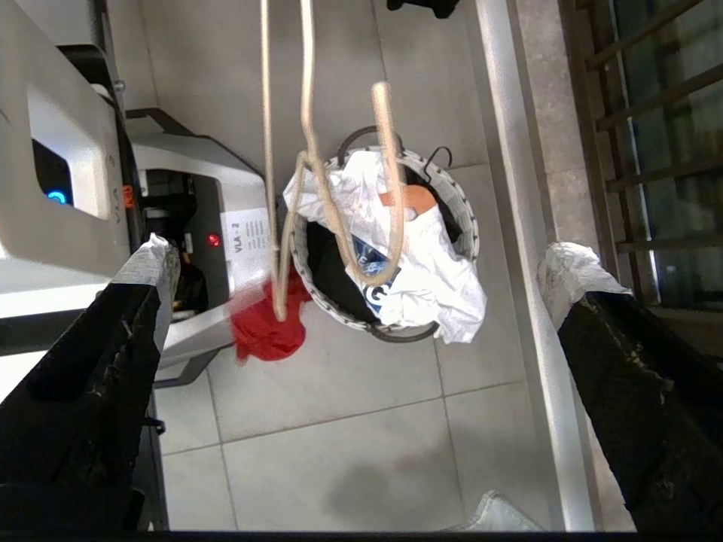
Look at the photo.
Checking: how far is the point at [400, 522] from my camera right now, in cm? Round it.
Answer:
Looks like 129 centimeters.
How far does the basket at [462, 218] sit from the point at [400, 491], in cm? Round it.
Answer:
74 centimeters or so.
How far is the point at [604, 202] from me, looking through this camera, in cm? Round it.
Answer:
I'd estimate 107 centimeters.
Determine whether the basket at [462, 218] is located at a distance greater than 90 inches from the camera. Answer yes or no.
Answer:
No.
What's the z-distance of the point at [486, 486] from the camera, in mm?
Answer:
About 1325 millimeters from the camera.
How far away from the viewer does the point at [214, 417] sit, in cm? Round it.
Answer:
The point at [214, 417] sits about 122 centimeters away.
